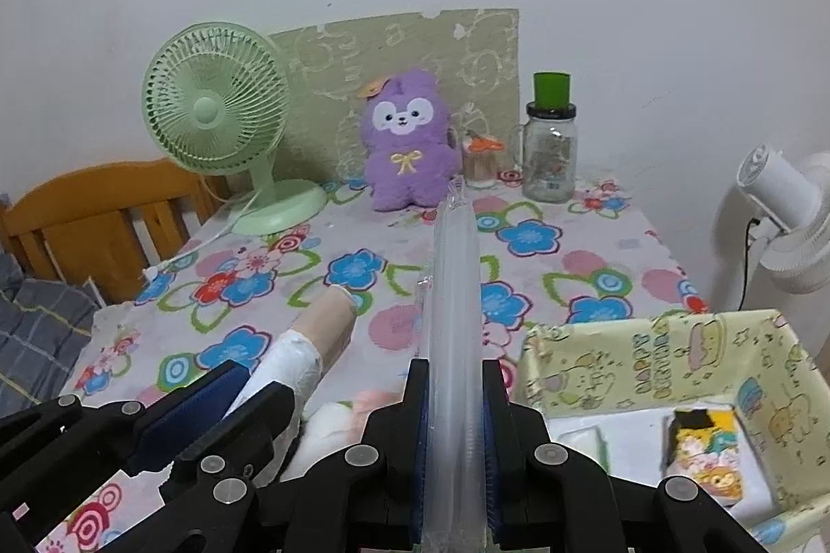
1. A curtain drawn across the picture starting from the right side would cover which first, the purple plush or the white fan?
the white fan
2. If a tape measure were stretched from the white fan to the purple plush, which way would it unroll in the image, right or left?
left
